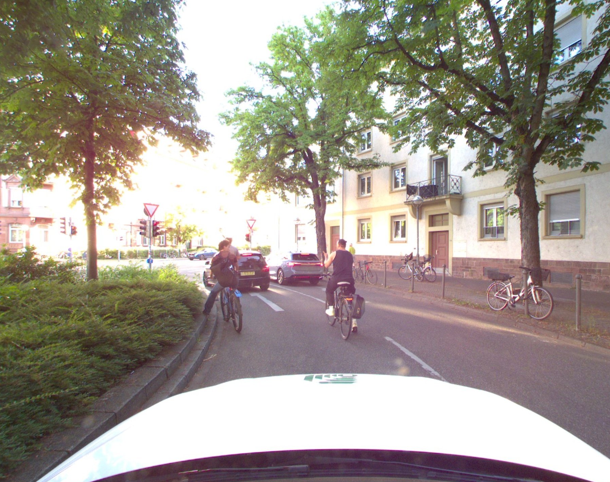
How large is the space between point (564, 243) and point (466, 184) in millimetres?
5297

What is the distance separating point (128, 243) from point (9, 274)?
4250cm

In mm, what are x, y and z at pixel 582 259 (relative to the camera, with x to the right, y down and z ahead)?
(9332, 627, 10370)

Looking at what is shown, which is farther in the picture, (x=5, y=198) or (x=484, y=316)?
(x=5, y=198)

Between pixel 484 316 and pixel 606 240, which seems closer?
pixel 484 316

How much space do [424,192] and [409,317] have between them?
10.8m

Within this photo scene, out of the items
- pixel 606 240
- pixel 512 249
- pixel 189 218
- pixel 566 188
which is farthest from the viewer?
pixel 189 218

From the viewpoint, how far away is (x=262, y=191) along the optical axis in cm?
2400

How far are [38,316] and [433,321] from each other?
672 cm

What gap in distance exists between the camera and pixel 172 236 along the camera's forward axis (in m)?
50.2

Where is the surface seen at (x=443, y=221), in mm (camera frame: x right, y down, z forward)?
(7872, -1070, 17967)

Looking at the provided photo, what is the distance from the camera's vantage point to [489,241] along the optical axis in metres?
14.0

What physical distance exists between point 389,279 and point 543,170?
24.5 feet

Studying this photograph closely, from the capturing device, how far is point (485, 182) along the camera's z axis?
1425cm

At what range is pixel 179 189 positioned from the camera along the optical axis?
55584mm

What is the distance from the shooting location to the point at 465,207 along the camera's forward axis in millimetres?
15301

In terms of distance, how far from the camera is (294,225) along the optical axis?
27818mm

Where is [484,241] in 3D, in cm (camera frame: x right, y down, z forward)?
(814, 1, 1429)

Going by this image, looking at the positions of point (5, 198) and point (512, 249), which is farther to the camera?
point (5, 198)

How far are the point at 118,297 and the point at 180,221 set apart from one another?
46459 millimetres

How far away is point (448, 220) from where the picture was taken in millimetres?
16108

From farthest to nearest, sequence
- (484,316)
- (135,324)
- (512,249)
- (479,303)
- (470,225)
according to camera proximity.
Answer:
(470,225) > (512,249) > (479,303) > (484,316) > (135,324)

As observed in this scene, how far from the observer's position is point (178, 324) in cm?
500
